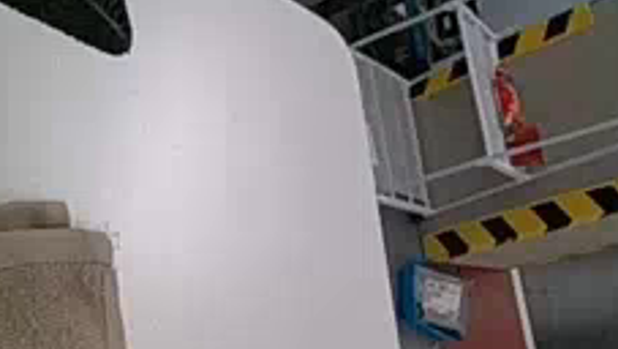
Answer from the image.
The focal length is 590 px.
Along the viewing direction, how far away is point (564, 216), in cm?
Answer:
The camera is 187.4 cm from point (564, 216).
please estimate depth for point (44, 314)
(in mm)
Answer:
Its depth is about 261 mm.
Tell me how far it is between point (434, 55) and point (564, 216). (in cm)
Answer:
Around 84.8 cm.
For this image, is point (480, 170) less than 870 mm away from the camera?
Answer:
No
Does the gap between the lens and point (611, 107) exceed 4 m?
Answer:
No
